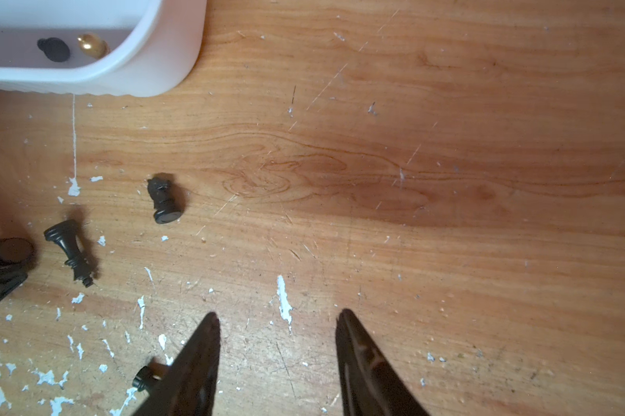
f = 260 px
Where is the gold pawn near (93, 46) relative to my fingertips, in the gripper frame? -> Left: 4.5 in, up: 3.2 in, forward: 4.3 in
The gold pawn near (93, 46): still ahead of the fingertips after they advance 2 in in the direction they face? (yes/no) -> Yes
